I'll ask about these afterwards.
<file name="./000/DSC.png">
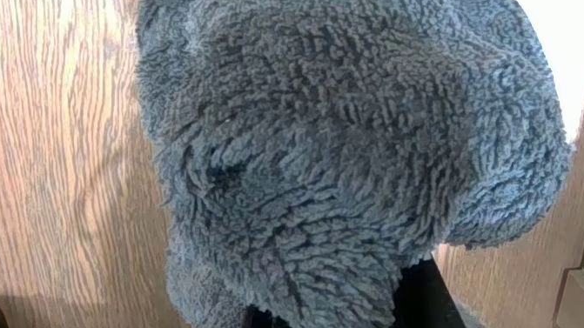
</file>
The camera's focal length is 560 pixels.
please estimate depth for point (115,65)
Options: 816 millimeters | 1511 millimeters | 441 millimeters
441 millimeters
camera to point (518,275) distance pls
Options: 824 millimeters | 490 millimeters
490 millimeters
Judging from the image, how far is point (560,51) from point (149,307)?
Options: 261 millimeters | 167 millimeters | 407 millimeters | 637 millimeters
407 millimeters
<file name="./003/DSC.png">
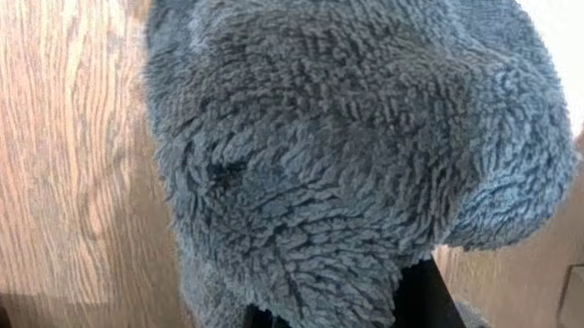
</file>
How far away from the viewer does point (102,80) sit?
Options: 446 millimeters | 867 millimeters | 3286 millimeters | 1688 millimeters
446 millimeters
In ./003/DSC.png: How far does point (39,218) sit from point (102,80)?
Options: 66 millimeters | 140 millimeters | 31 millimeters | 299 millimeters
140 millimeters
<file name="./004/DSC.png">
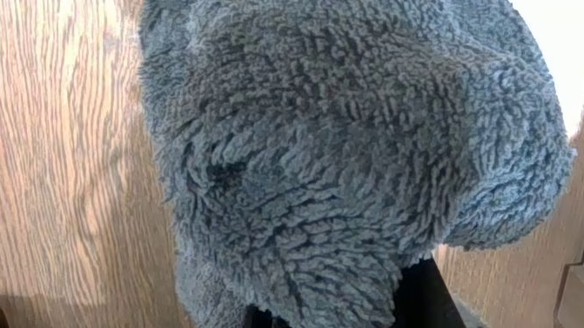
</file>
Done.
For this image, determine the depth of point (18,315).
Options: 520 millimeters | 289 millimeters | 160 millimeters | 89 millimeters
520 millimeters
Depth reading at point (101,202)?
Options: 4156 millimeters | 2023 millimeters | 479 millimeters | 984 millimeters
479 millimeters
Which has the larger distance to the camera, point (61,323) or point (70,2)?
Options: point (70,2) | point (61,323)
point (61,323)
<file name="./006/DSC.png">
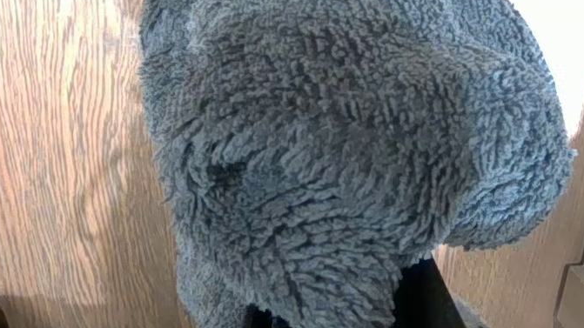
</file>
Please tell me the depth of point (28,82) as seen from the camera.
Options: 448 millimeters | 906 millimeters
448 millimeters
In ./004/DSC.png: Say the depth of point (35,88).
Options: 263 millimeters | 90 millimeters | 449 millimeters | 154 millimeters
449 millimeters
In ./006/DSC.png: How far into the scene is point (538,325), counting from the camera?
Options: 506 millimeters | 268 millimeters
506 millimeters
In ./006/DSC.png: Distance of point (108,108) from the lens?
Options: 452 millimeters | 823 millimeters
452 millimeters
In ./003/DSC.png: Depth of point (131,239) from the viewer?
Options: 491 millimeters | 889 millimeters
491 millimeters
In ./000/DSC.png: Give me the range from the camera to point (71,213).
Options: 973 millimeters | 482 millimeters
482 millimeters
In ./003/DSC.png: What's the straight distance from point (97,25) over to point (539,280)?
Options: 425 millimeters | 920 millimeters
425 millimeters
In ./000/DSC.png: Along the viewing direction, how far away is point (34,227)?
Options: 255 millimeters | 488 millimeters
488 millimeters
